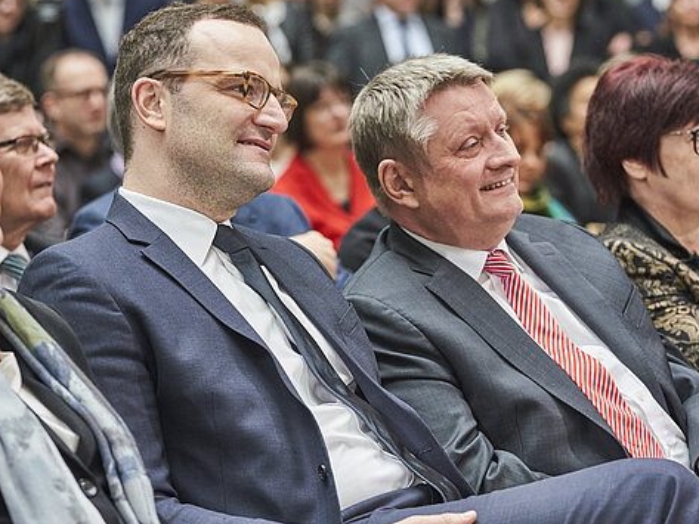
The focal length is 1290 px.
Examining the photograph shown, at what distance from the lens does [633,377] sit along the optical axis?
2.57 m

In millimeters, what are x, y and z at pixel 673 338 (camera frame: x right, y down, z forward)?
(698, 166, 2774)

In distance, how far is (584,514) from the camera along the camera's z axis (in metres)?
1.97

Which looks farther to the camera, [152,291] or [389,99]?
[389,99]

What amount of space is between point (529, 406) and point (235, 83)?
2.62 ft

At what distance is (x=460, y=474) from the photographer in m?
2.23

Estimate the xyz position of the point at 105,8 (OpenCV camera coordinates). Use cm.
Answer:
(-123, -128, 655)

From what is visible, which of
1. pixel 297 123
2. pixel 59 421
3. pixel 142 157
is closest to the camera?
pixel 59 421

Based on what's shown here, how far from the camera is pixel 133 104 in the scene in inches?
92.3

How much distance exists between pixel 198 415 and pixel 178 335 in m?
0.13

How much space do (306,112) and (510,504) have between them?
262cm

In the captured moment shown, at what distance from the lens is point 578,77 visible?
5311mm

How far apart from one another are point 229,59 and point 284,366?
22.3 inches

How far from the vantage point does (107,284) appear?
6.90 feet

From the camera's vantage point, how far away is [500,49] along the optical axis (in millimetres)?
7174

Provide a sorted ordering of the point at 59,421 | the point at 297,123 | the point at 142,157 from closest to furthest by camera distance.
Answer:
the point at 59,421 < the point at 142,157 < the point at 297,123

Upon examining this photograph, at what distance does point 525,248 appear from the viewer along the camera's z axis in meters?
2.75

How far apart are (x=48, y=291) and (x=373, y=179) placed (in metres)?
0.80

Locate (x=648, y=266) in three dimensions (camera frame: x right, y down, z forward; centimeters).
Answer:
(66, 1, 283)

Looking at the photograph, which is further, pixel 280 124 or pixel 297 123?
pixel 297 123

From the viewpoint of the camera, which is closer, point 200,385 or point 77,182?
point 200,385

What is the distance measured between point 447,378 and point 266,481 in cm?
47

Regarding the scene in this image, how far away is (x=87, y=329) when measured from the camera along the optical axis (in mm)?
2061
